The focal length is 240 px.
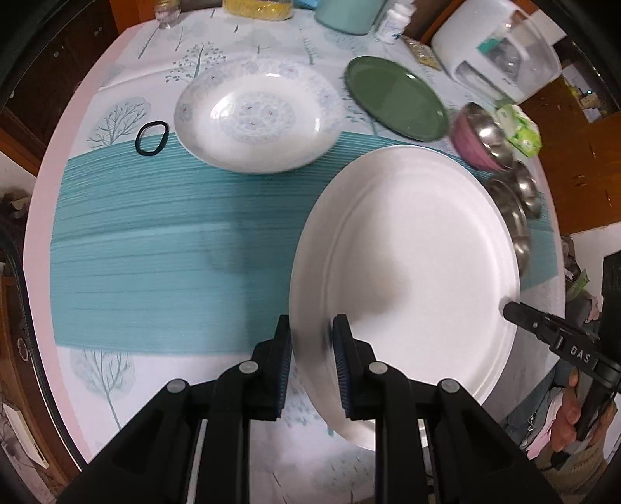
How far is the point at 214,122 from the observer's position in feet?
0.65

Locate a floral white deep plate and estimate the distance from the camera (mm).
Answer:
(255, 116), 210 mm

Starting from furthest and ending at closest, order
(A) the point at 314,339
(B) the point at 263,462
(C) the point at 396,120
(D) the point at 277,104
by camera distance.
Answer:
(C) the point at 396,120 > (D) the point at 277,104 > (B) the point at 263,462 > (A) the point at 314,339

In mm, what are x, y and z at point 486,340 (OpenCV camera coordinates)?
(155, 68, 157)

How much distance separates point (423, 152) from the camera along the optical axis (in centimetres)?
13.3

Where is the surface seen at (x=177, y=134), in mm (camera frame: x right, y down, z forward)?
(-115, -112, 165)

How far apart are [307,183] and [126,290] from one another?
0.628 feet

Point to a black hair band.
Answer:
[151, 132]

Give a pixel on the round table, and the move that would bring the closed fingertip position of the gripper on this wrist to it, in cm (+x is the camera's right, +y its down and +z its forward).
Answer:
(116, 240), offset (-17.4, -5.4, 3.3)

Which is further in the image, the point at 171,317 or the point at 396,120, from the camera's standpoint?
the point at 396,120

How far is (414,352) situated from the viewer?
0.455ft

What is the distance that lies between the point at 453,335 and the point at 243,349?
0.17 metres

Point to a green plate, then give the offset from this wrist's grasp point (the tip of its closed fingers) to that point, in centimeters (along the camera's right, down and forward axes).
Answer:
(395, 97), offset (12.2, -26.7, 12.9)

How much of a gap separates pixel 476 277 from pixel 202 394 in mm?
196

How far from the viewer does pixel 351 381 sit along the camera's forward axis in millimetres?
72

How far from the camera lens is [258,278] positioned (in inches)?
7.53

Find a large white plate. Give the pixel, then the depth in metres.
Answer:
(411, 271), 0.138 metres

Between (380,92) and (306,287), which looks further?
(380,92)

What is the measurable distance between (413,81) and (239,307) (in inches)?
16.53

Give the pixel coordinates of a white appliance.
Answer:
(500, 50)

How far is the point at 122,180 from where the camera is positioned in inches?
6.68

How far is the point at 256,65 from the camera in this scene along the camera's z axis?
0.659 ft

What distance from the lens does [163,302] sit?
17.0cm
